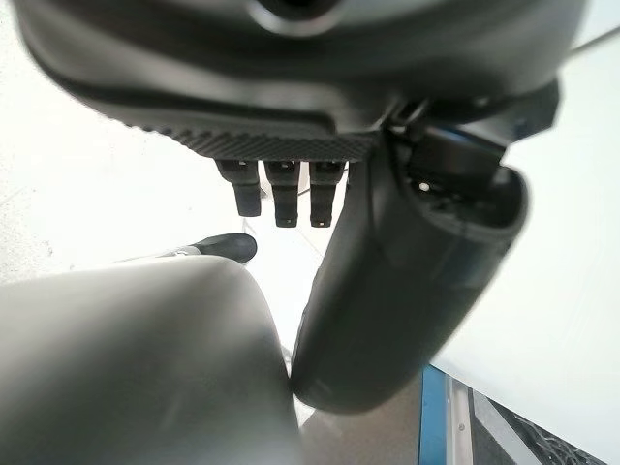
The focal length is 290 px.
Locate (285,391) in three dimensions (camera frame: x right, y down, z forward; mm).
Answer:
(-12, 45, 90)

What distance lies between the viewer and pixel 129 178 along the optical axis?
0.57m

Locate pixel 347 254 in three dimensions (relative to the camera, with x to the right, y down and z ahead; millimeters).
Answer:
(5, 2, 65)

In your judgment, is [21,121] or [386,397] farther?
[21,121]

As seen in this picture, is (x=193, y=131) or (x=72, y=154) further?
(x=72, y=154)

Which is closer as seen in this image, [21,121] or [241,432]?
[241,432]

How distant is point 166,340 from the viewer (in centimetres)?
7.0

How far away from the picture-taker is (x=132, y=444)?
0.05 metres

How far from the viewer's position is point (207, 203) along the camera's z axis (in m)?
0.62

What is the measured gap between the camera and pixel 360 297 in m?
0.07

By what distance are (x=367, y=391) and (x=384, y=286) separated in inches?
1.44

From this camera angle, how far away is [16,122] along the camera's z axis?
51.5 cm

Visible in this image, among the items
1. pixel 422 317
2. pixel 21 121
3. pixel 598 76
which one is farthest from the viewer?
pixel 21 121

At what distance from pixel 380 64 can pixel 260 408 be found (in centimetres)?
8.4

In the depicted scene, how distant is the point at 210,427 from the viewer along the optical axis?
0.07 m

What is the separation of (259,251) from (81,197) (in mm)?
343

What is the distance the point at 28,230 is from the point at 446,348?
824mm

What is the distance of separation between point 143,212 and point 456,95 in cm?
66.2

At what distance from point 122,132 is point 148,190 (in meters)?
0.11

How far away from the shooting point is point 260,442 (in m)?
0.08

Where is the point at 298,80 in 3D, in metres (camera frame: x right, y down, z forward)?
(-0.004, -0.027, 0.049)

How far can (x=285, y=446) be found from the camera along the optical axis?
0.08 meters

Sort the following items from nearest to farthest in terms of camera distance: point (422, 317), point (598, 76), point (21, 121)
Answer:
point (422, 317), point (598, 76), point (21, 121)
